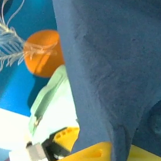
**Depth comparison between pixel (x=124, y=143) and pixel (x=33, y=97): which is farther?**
pixel (x=33, y=97)

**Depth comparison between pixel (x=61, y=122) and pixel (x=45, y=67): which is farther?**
pixel (x=45, y=67)

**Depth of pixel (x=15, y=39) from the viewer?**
about 73.2 centimetres

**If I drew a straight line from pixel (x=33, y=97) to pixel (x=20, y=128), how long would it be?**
about 11.3 centimetres

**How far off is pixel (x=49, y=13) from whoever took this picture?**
about 75.6 centimetres

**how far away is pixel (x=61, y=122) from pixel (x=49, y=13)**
about 34.5 centimetres

